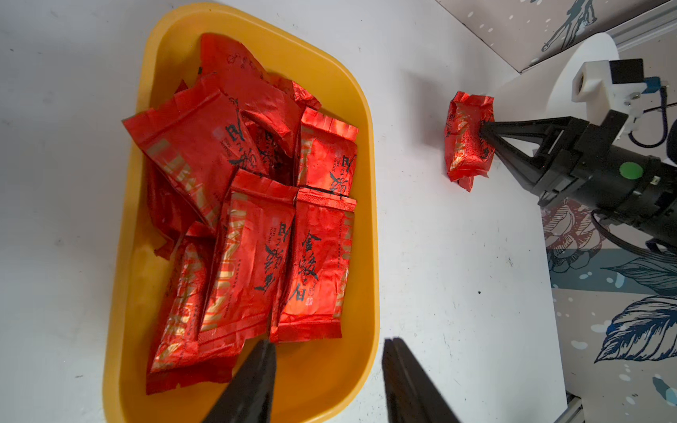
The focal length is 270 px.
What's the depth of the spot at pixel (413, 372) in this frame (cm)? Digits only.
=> 7.8
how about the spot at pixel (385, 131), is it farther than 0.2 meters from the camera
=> yes
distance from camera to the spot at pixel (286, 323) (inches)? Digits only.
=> 7.9
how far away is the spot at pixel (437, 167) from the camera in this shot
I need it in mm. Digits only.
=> 394
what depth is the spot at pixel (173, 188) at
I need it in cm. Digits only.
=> 14.5
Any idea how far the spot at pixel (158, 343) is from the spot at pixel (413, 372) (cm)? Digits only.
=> 15.0
